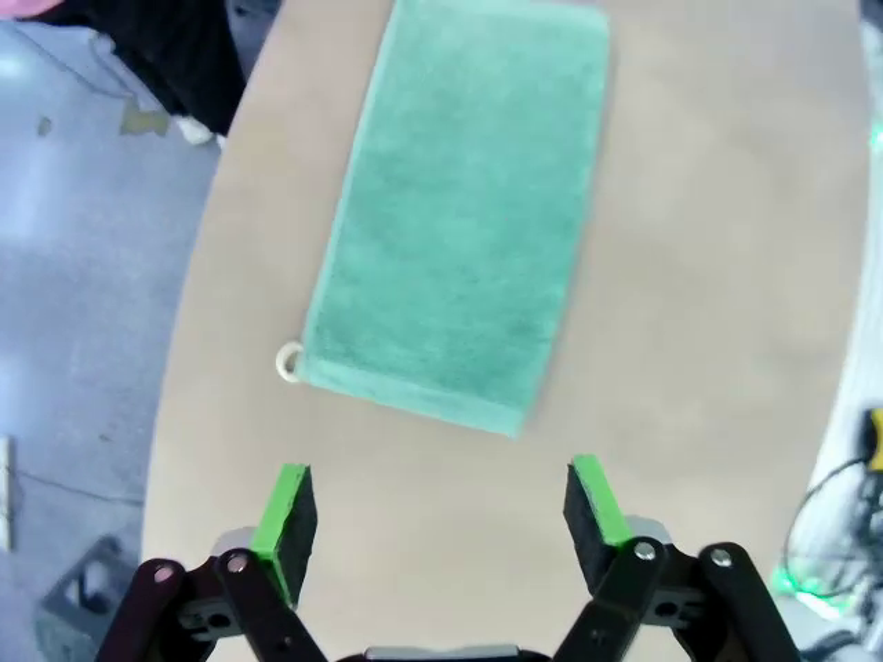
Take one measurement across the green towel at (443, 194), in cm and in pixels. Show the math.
True size: about 18.2 cm
Endpoints: (348, 169), (580, 230)
Size in the image = sqrt((580 - 348)^2 + (230 - 169)^2) = 240 px
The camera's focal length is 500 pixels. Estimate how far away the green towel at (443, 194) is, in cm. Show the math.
Distance from the camera = focal length * true size / size in the image = 500 * 18.2 / 240 = 37.9 cm
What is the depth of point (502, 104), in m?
0.358
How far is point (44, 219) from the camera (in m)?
1.245
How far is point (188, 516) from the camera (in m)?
0.382
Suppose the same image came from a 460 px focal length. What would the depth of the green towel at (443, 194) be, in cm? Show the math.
Distance from the camera = focal length * true size / size in the image = 460 * 18.2 / 240 = 34.9 cm
